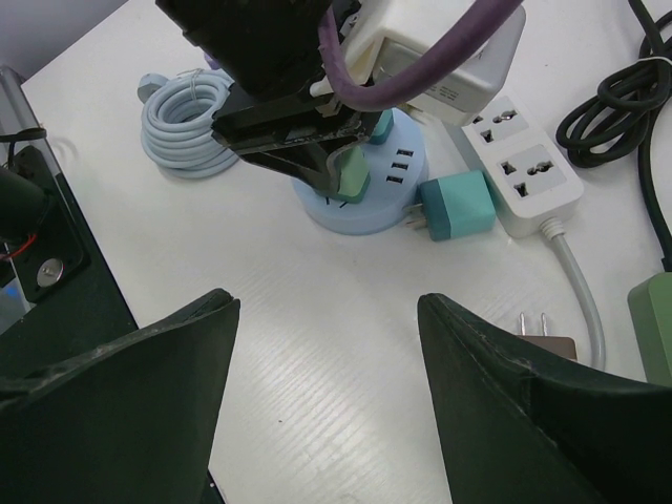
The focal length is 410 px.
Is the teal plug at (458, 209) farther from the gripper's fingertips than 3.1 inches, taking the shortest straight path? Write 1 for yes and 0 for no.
1
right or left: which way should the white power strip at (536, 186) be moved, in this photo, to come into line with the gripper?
Left.
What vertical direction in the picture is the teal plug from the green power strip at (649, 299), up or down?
Up.
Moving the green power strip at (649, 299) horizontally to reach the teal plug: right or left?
Left.
